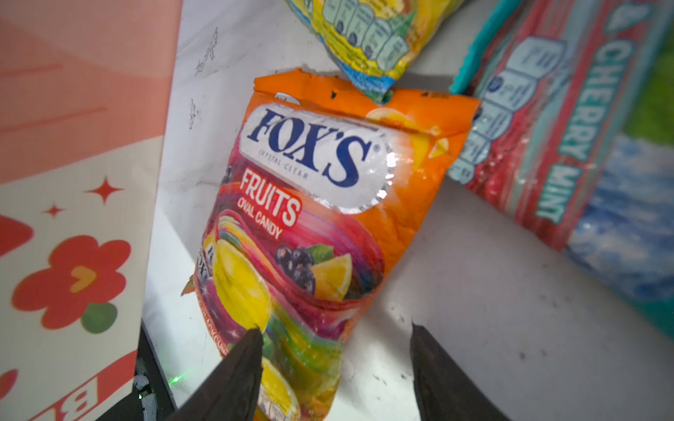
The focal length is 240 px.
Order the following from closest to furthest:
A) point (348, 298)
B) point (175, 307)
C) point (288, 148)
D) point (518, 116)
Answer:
point (518, 116)
point (348, 298)
point (288, 148)
point (175, 307)

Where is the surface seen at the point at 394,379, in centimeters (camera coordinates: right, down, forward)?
(2.8, 7.5, 10.8)

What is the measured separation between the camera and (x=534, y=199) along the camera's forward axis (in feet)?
0.217

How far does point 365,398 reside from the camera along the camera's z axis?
116 mm

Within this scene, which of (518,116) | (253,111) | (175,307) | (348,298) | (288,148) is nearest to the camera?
(518,116)

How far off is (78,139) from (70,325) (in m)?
0.086

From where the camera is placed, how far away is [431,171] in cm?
7.9

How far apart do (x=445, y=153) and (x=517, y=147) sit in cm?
1.9

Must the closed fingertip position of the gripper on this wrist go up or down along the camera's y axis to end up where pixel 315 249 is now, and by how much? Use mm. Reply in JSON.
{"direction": "up", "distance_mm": 34}

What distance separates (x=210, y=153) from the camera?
209 mm

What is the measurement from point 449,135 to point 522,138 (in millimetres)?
19

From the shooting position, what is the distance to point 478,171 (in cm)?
7.5

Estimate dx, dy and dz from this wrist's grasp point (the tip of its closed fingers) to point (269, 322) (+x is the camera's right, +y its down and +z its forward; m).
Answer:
(-0.027, -0.002, 0.009)

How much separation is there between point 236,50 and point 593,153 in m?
0.222

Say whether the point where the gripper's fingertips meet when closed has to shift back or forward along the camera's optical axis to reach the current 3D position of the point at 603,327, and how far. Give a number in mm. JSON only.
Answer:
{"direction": "back", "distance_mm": 23}

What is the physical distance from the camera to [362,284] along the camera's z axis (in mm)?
86

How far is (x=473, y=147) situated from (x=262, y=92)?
0.405 feet

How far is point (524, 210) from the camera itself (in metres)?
0.069

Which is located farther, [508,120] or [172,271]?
[172,271]

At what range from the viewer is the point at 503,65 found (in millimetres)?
68

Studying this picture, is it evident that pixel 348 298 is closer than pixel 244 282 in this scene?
Yes

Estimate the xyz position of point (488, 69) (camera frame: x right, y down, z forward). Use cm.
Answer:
(4.8, -3.9, 7.3)

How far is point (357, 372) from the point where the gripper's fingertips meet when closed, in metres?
0.040

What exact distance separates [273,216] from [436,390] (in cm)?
8.1

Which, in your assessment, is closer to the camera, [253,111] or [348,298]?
[348,298]

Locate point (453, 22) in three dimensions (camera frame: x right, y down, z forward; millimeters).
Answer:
(50, -71, 99)

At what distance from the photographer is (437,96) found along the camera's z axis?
0.080m
